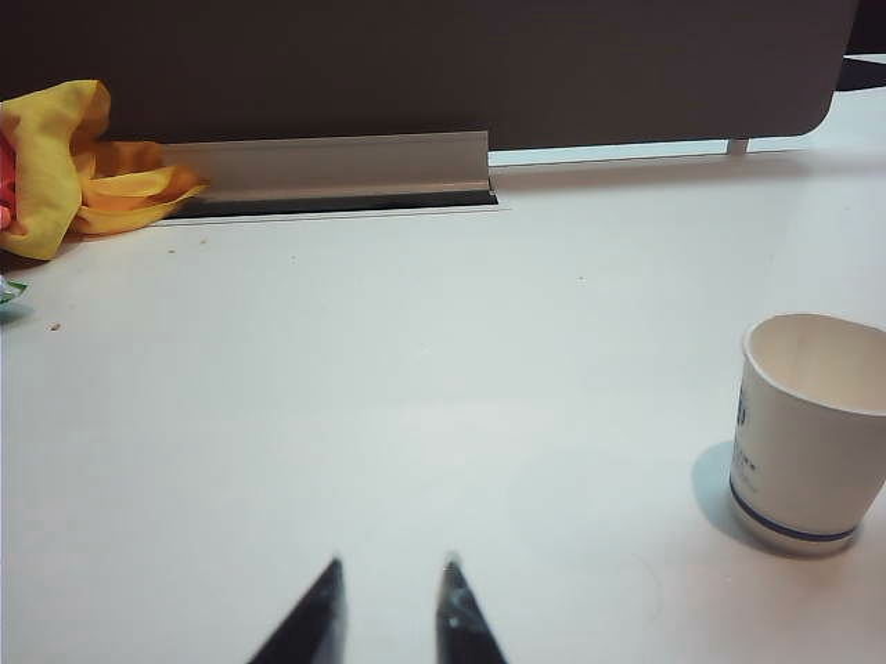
(1) Which way to the cup from the tool tip, left or right? Reply in plain English.
Solution: Should be right.
(2) What distance is the cup from the camera at? Reply in plain English.
Solution: Around 10 inches.
